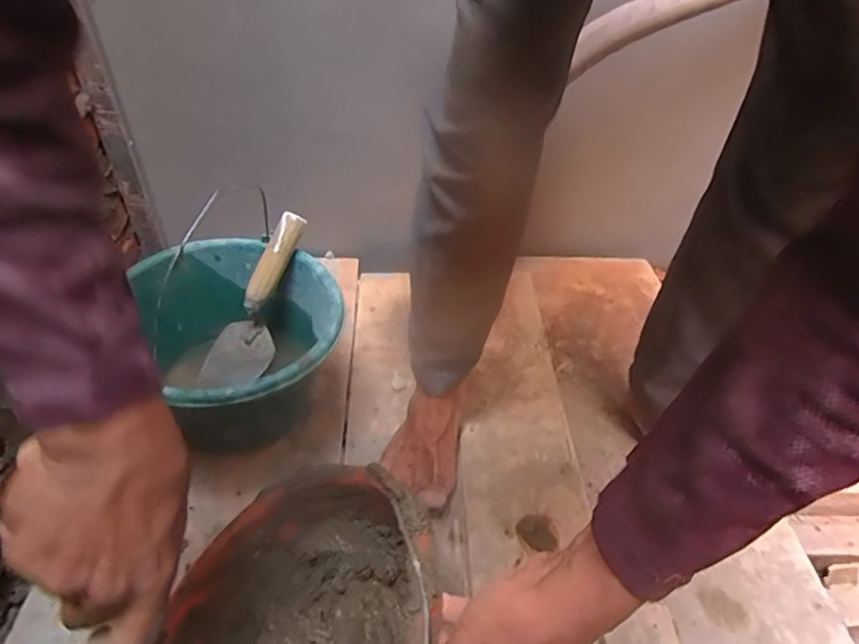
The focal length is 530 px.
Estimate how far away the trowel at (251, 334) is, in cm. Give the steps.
Endpoints: (303, 217), (212, 389)
True size ~ 25.5 cm
Apparent size = sqrt((303 - 212)**2 + (389 - 217)**2) = 195 px
Depth = focal length * true size / apparent size = 530 * 25.5 / 195 = 69.3 cm
